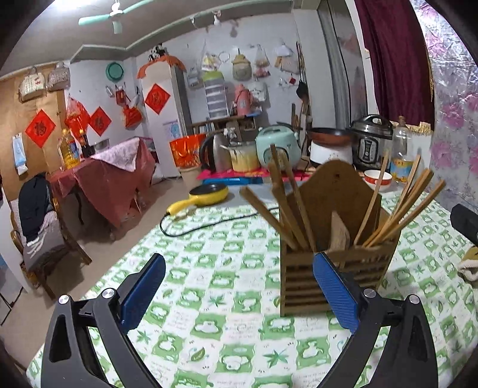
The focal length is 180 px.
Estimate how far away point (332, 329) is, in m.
0.179
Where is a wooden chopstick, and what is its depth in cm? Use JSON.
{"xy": [246, 193], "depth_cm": 13.3}
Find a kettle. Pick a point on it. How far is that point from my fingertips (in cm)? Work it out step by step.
Where the fingertips would meet: at (239, 251), depth ≈ 13.1 cm
Kettle: at (218, 161), depth ≈ 101.2 cm
Forward = object depth - fingertip depth = 101.2 - 13.1 = 88.1 cm
Right of the fingertips ≈ -12.2 cm
Down from the fingertips ≈ -27.2 cm
Distance = √(forward² + right² + down²) = √(88.1² + (-12.2)² + (-27.2)²) = 93.0 cm
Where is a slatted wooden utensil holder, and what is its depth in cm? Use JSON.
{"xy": [336, 187], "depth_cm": 20.0}
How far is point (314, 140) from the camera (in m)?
0.787
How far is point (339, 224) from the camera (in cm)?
18.4
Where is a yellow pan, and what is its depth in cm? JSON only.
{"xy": [205, 194], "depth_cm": 65.2}
